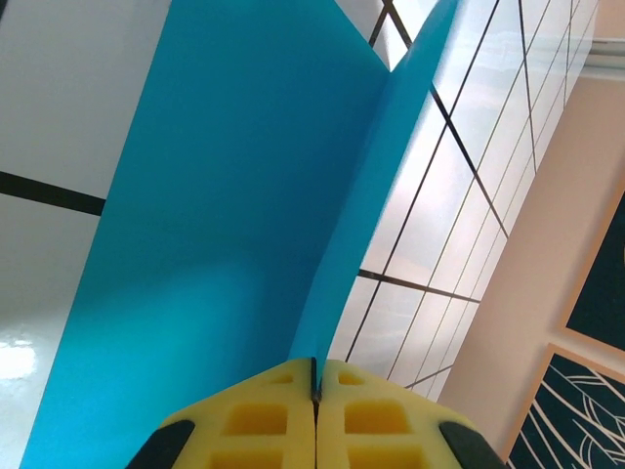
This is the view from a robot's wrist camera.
how far apart pixel (564, 442) and pixel (572, 404)
Measure in cm. A rough figure will do. Format: JSON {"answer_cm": 5}
how far apart pixel (613, 243) and pixel (138, 259)
Measure in cm. A rough figure will do. Format: JSON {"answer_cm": 65}
how far apart pixel (321, 239) and pixel (282, 407)
Measure in cm. A rough figure will do. Format: JSON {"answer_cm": 10}
Which is nearer in depth, pixel (572, 404) or pixel (138, 259)? Format: JSON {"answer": "pixel (138, 259)"}
is pixel (282, 407) further away than 10 cm from cam
Format: JSON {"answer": false}
Measure how much further back pixel (564, 442) is relative to pixel (321, 239). Measure in cm. A rough figure will do. Format: JSON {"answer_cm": 37}
